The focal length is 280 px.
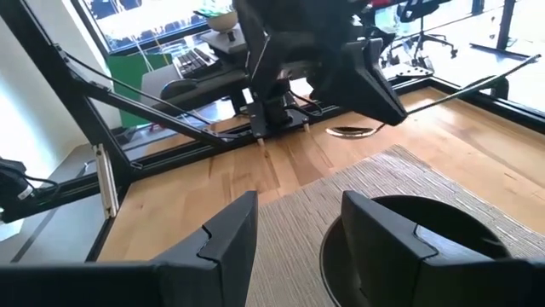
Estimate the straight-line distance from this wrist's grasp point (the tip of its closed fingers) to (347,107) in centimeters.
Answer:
16.4

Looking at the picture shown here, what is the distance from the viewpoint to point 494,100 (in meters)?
0.507

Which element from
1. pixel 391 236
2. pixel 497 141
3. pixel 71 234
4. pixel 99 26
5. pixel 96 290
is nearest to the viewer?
pixel 96 290

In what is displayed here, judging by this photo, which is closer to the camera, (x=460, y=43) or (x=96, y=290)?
(x=96, y=290)

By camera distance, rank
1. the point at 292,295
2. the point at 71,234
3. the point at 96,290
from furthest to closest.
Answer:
the point at 71,234, the point at 292,295, the point at 96,290

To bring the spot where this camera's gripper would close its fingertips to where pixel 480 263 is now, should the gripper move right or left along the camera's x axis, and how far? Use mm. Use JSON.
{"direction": "right", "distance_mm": 21}

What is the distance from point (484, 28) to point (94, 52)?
4421 millimetres

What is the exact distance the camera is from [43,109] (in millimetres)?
3061

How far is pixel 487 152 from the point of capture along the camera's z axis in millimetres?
415

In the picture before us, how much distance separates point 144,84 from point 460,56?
3.031 m

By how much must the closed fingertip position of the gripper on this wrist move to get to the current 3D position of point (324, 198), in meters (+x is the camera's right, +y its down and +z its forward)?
(0.060, 0.049, 0.315)

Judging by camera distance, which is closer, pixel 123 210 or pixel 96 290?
pixel 96 290

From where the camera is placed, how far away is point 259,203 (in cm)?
45.0

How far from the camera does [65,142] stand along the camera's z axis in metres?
3.253

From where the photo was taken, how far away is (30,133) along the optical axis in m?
2.899

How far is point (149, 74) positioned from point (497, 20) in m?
3.851

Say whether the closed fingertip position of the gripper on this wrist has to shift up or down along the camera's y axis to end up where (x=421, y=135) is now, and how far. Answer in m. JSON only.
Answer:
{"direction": "up", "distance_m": 0.053}

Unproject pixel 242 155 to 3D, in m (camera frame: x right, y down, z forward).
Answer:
(-0.077, 0.003, 0.594)

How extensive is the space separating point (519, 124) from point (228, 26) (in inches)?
42.05

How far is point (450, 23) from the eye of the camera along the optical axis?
349.7 cm

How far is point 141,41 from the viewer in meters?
3.045

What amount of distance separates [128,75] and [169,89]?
2.466 metres

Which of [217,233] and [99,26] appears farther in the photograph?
[99,26]

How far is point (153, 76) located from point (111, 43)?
2437 millimetres

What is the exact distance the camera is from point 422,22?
3.088m

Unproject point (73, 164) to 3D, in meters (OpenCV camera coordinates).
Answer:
(-2.279, 0.112, 3.036)

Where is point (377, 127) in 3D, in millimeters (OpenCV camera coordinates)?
(199, -53, 549)
